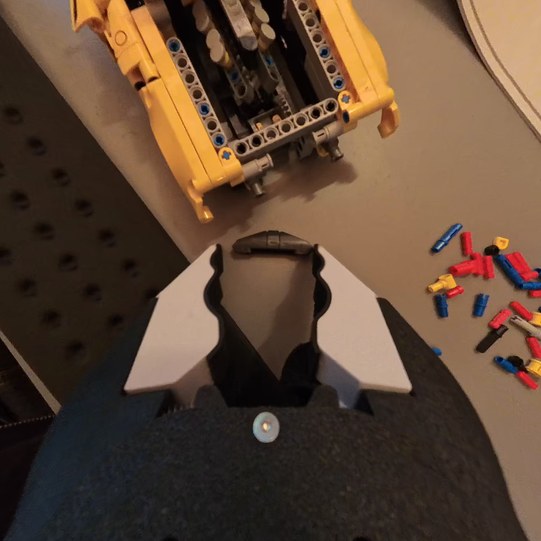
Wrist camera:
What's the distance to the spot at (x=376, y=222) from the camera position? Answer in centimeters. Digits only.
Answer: 15.6
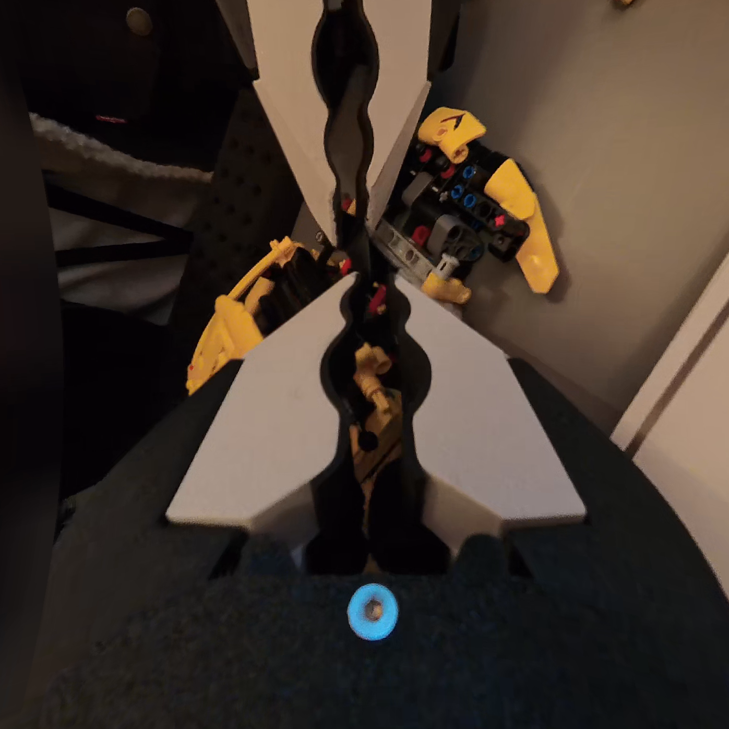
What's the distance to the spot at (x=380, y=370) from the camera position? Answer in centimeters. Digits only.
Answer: 15.8
